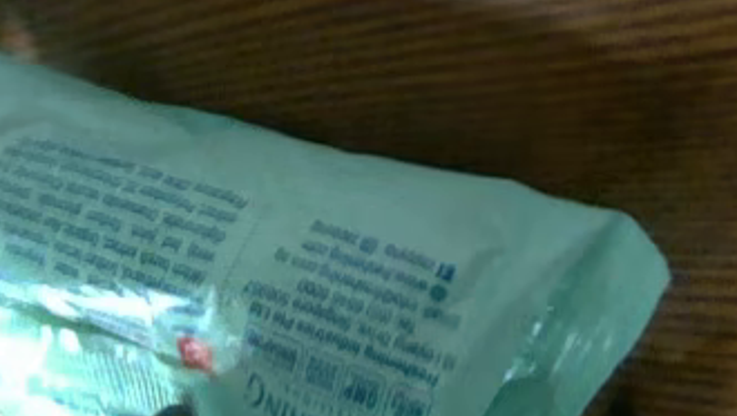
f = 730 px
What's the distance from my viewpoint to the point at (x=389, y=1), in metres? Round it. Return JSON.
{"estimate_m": 0.09}

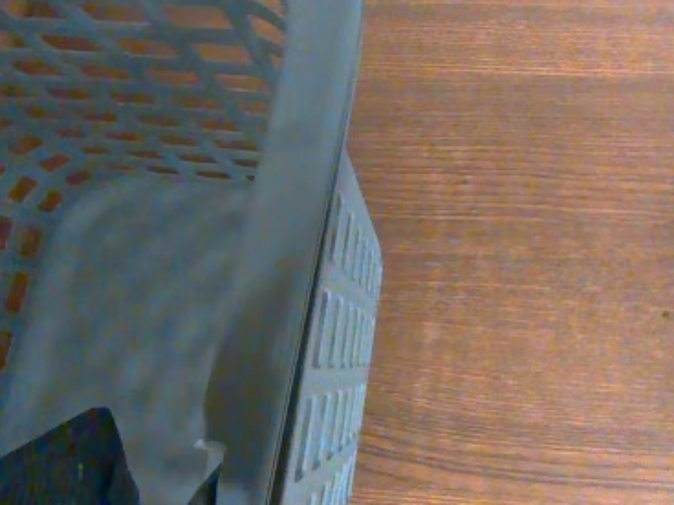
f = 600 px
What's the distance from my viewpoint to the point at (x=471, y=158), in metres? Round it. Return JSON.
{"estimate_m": 0.40}

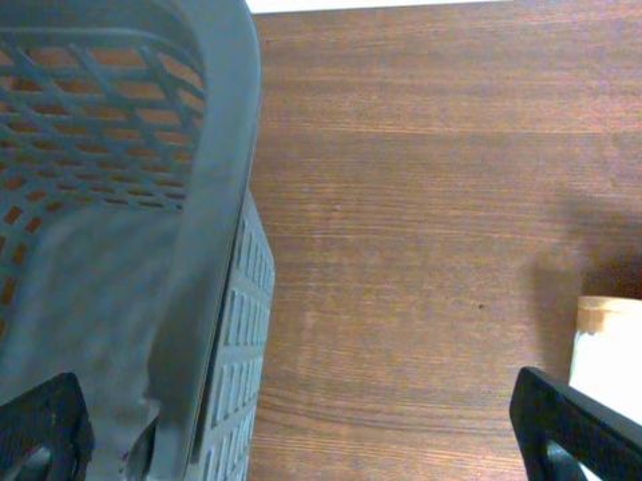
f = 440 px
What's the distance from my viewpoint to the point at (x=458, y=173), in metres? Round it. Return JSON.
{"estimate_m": 0.41}

